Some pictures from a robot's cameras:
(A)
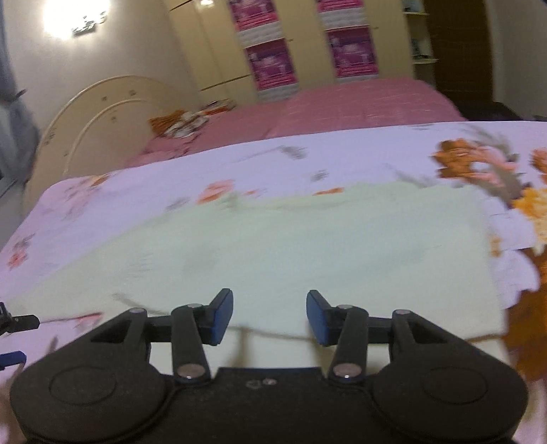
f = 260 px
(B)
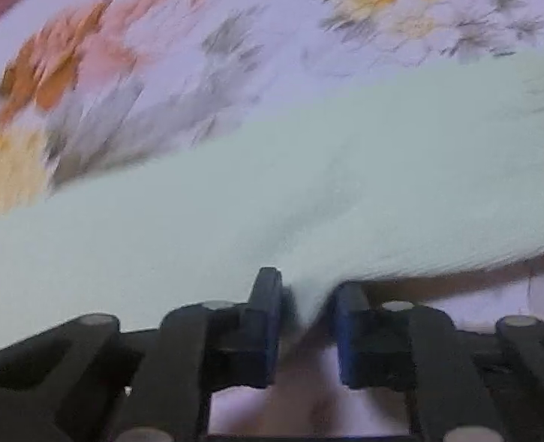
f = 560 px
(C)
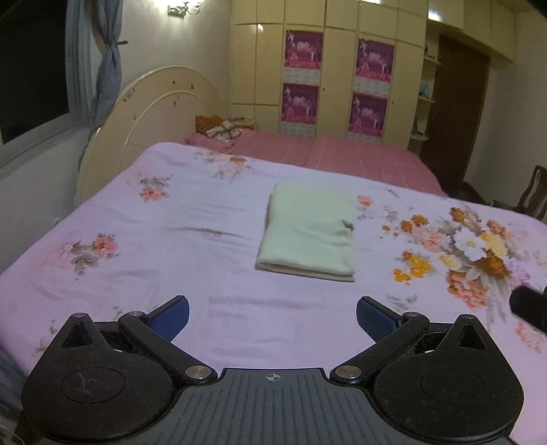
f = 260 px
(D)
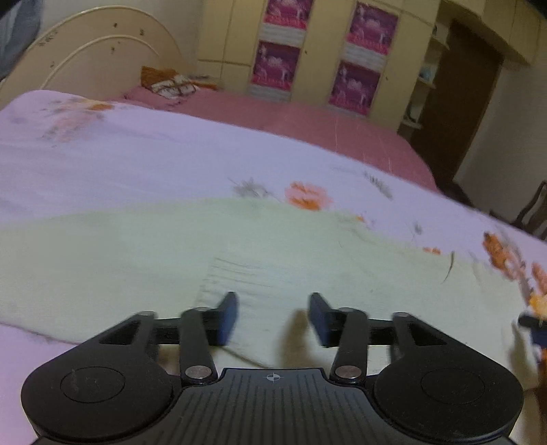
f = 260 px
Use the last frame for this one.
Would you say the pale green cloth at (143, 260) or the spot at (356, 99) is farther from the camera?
The spot at (356, 99)
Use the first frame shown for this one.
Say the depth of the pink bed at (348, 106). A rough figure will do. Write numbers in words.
One hundred twenty-nine centimetres
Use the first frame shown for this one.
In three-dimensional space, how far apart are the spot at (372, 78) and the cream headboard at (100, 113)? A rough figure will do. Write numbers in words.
Two hundred twenty-one centimetres
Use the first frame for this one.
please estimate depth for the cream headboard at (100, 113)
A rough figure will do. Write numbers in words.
One hundred thirty centimetres
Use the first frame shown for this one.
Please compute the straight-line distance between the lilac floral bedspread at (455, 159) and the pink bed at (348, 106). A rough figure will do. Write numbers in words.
One hundred fifteen centimetres
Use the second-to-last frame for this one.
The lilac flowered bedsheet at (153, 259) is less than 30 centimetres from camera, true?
No
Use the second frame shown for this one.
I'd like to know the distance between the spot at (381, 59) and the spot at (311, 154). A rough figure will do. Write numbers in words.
Six centimetres
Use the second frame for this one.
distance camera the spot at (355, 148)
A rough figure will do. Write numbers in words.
Nineteen centimetres
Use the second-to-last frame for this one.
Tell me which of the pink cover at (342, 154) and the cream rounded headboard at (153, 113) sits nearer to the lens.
The cream rounded headboard
